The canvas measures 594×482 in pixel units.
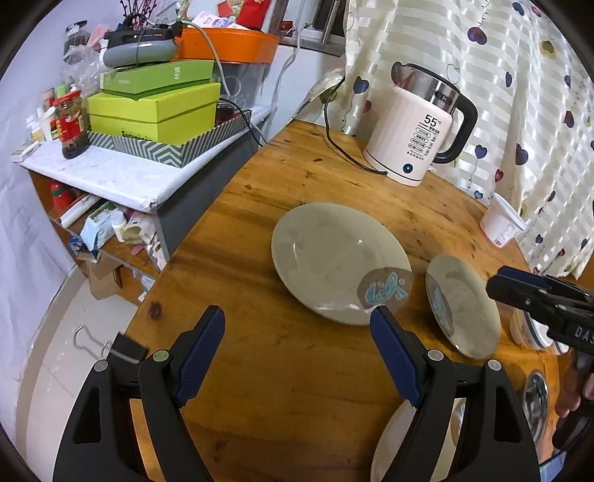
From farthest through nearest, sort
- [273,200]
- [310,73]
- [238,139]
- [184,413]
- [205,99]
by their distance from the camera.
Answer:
[310,73] → [238,139] → [205,99] → [273,200] → [184,413]

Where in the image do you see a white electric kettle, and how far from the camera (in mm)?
(420, 130), 329 mm

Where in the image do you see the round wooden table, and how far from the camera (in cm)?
(282, 178), 31.4 cm

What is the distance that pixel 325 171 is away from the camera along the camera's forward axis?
356 mm

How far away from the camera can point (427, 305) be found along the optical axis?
224mm

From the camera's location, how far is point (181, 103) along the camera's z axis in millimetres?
259

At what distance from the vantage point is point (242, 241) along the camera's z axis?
0.740 ft

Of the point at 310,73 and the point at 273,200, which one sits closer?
the point at 273,200

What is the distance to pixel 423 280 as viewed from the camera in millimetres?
248

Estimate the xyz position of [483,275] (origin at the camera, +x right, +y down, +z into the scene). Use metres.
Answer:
(0.326, 0.047, 0.292)

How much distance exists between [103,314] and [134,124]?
0.82 meters

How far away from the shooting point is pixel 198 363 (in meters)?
0.08

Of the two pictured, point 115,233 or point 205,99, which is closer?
point 205,99

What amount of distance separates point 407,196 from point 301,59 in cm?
46.1

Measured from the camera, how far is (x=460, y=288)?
0.24 meters

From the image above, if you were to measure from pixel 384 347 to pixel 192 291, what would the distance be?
15.5 cm

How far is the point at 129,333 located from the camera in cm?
13.8

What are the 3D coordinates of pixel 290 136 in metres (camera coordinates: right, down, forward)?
(-0.009, -0.231, 0.431)

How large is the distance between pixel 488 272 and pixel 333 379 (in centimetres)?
35.6
